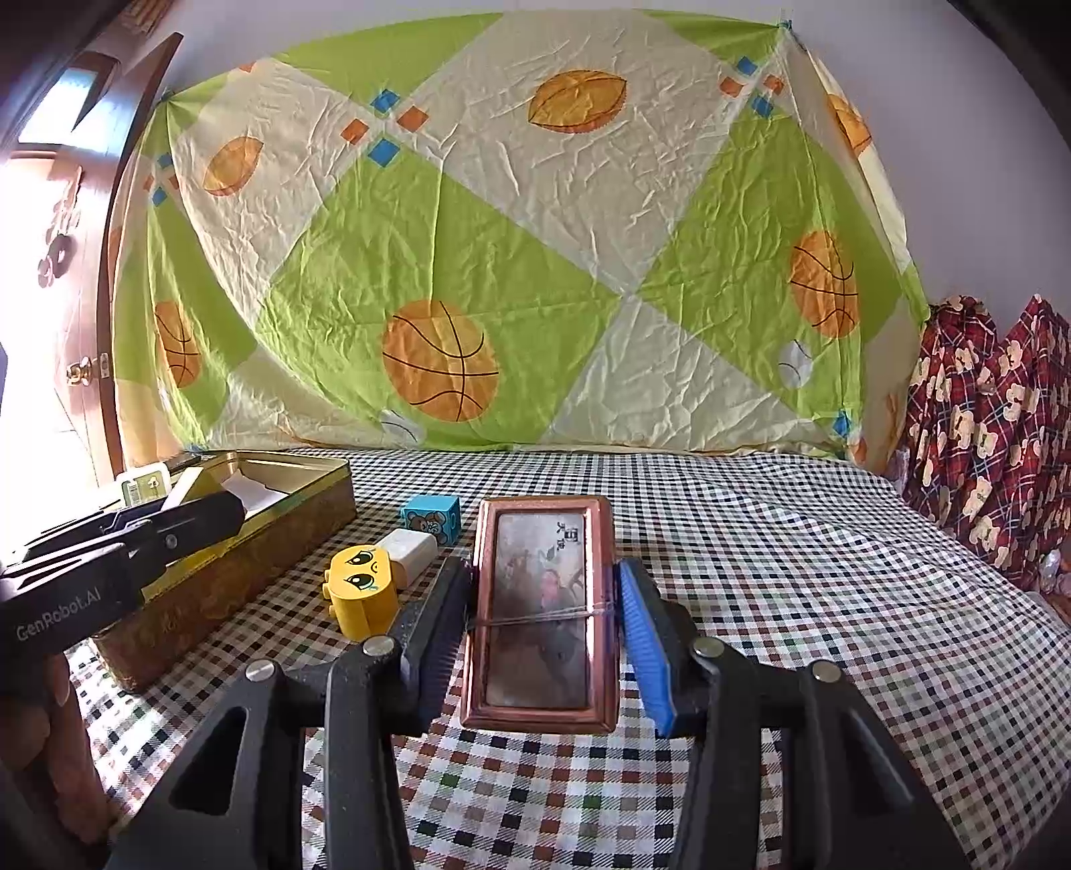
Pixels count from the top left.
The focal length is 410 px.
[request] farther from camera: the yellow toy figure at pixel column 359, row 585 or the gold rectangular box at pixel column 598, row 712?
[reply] Between the gold rectangular box at pixel column 598, row 712 and the yellow toy figure at pixel column 359, row 585, the one that lies farther from the camera is the yellow toy figure.
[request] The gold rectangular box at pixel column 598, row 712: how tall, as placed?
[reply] In this pose, the height of the gold rectangular box at pixel column 598, row 712 is 103 millimetres.
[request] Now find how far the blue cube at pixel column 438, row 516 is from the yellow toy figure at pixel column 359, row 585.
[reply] Taking depth into account, the yellow toy figure at pixel column 359, row 585 and the blue cube at pixel column 438, row 516 are 110 millimetres apart.
